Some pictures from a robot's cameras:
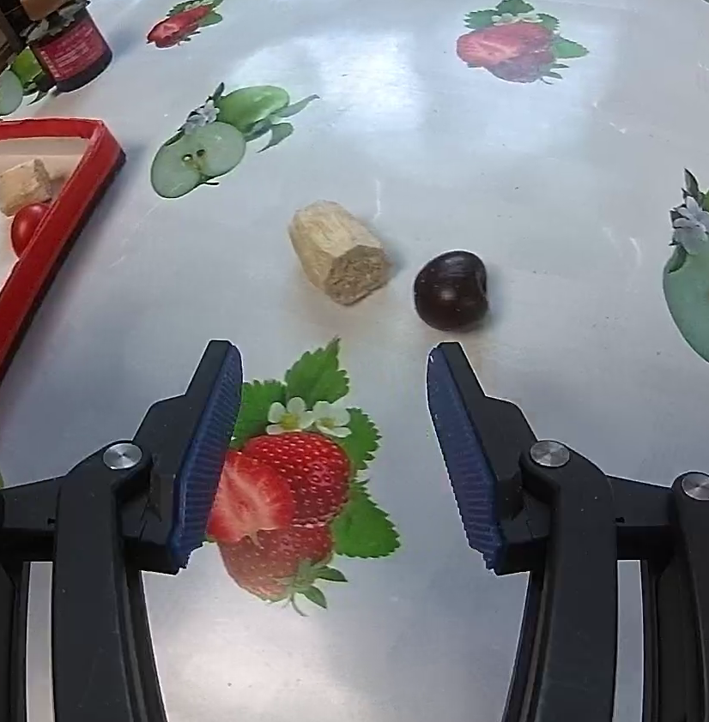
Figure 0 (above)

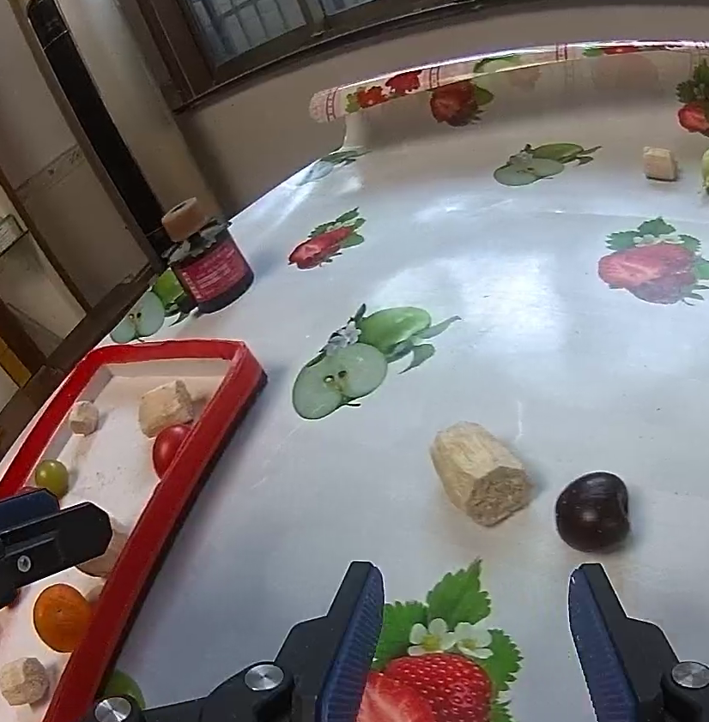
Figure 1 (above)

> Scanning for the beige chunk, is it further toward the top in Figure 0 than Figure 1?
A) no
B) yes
B)
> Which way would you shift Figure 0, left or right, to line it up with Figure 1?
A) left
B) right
B)
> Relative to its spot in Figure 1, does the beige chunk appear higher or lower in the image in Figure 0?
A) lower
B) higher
B)
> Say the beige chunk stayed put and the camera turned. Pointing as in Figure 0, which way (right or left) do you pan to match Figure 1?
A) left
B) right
A)
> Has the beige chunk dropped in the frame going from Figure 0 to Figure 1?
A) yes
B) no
A)
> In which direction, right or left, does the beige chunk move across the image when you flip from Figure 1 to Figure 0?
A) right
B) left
B)
